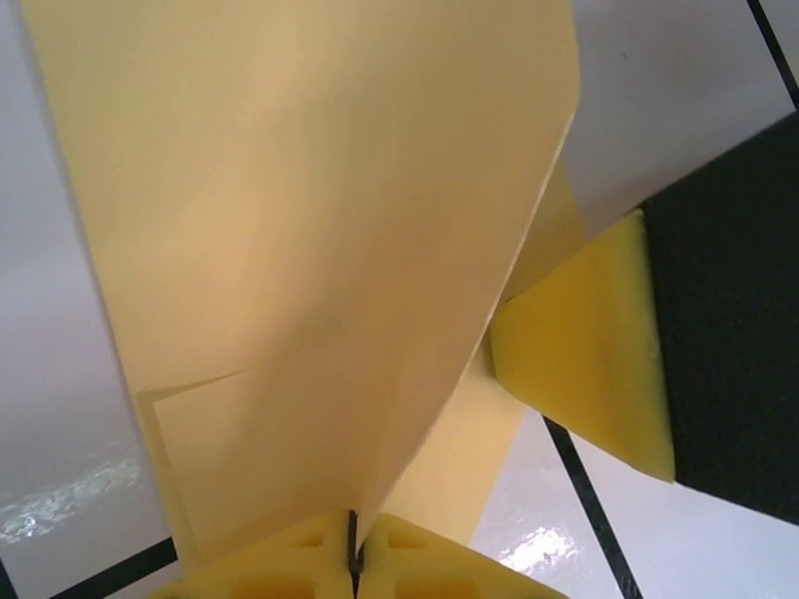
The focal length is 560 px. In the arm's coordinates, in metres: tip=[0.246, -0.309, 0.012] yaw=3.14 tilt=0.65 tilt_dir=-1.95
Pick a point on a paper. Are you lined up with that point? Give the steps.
Paper: at (325, 252)
Going straight down, the gripper lands at: (347, 533)
Error right in the image ≈ -0.005 m
Error up in the image ≈ 0.052 m
Image right, in the arm's axes = (cos(yaw), sin(yaw)) = (cos(3.14), sin(3.14)) = (-1.000, 0.002)
Image up, in the arm's axes = (-sin(yaw), cos(yaw)) = (-0.002, -1.000)
Move = error right * image right + error up * image up = -0.005 * (-1.000, 0.002) + 0.052 * (-0.002, -1.000) = (0.005, -0.052) m
Target = tip + move = (0.246, -0.309) + (0.005, -0.052) = (0.251, -0.361) m
Distance to move = sqrt(0.005^2 + (-0.052)^2) = 0.052 m
Lined up (within 0.02 m)? 0.052 >= 0.02, so no
